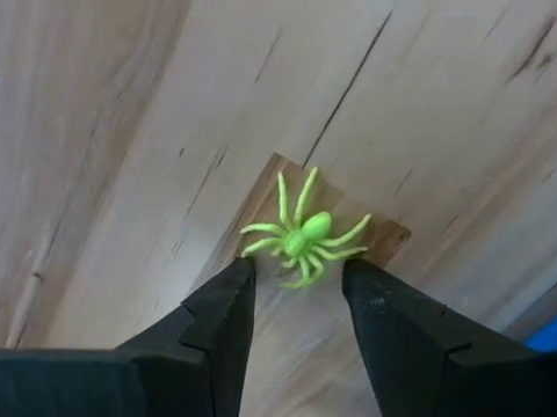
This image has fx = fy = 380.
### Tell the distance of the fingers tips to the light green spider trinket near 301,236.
around 25 millimetres

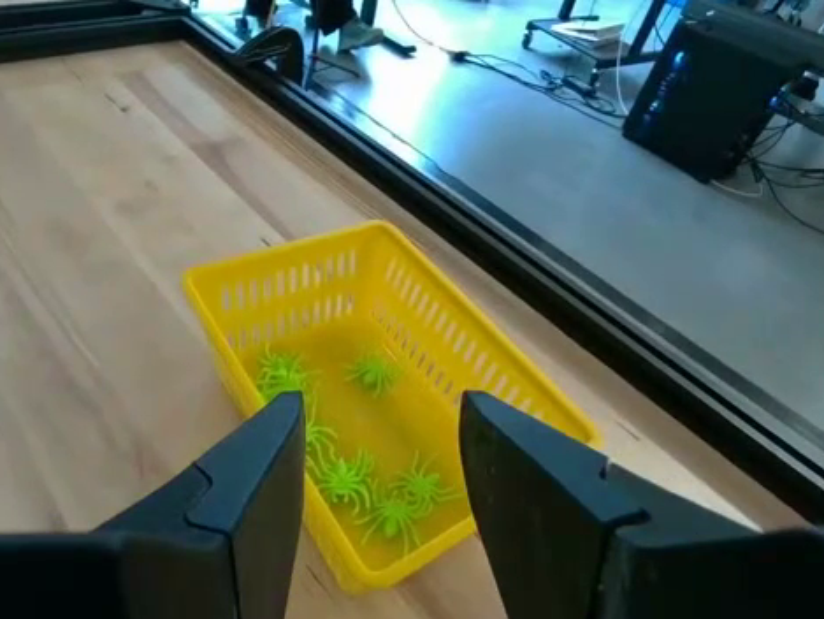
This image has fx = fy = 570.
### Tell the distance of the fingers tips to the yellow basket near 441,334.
around 170 millimetres

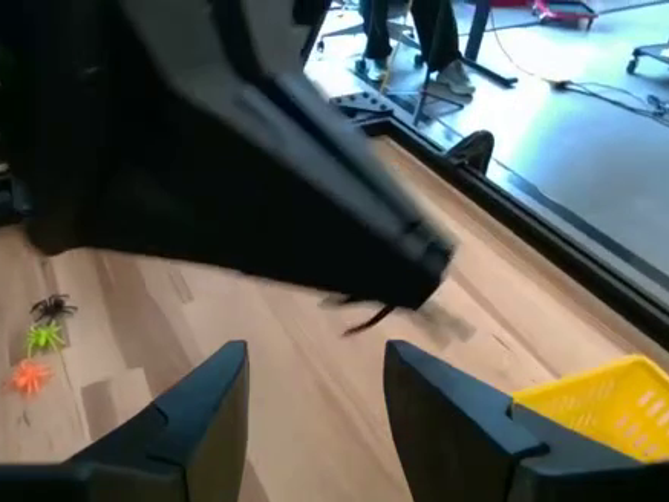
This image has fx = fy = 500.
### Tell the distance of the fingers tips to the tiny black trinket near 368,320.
around 287 millimetres

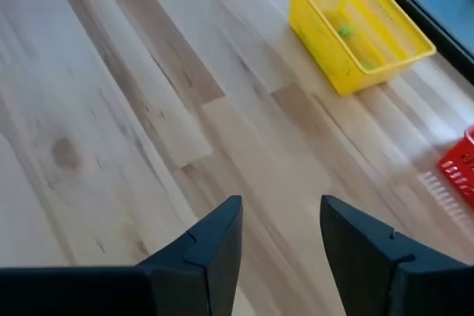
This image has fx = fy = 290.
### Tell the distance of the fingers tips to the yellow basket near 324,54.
around 258 millimetres

